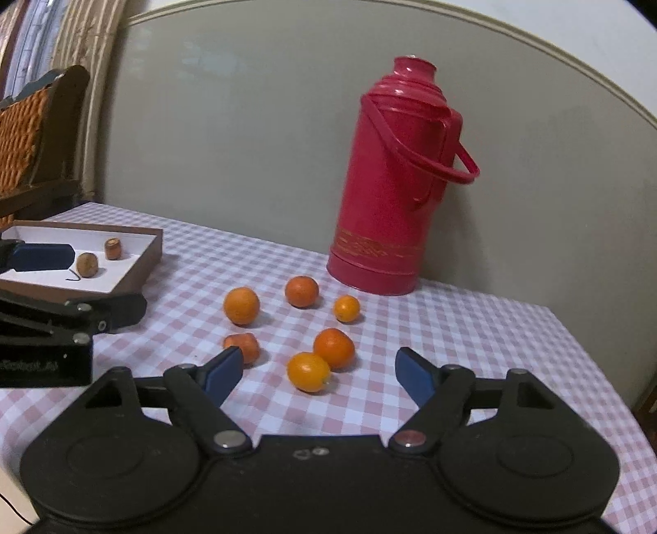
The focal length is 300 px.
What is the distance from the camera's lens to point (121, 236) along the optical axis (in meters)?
0.402

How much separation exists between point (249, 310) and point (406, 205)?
0.833 ft

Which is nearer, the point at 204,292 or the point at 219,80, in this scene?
the point at 204,292

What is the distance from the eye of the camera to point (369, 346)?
1.077ft

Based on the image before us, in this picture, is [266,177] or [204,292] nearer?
[204,292]

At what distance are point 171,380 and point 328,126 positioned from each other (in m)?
0.555

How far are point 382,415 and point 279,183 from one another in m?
0.487

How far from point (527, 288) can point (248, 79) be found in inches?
28.74

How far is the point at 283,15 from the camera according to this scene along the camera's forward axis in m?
0.460

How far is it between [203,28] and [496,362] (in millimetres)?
859

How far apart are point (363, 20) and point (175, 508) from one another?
682 mm

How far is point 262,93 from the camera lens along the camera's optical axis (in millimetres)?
531

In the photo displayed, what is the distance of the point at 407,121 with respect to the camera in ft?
1.193

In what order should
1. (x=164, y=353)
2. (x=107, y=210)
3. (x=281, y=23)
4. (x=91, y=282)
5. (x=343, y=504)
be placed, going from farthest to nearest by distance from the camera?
(x=107, y=210) → (x=281, y=23) → (x=91, y=282) → (x=164, y=353) → (x=343, y=504)

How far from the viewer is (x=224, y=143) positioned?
1.917ft

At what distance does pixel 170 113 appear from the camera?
58.2cm

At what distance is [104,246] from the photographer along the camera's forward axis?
376mm

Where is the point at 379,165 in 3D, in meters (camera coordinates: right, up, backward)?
(0.080, 0.154, -0.397)

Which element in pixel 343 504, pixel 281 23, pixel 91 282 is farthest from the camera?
pixel 281 23

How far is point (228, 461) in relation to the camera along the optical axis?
0.050 m

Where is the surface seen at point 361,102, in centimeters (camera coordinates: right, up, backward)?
(5.9, 25.6, -39.4)

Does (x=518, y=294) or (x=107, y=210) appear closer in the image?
(x=518, y=294)

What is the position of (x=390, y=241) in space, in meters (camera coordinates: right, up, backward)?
(0.098, 0.052, -0.430)
